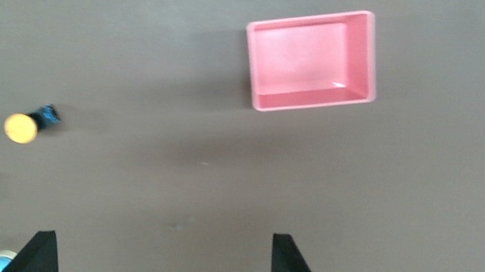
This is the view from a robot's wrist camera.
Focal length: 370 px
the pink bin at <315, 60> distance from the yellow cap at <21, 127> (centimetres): 40
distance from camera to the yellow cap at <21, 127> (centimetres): 47
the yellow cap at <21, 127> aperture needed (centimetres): 4
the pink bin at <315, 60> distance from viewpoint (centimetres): 51
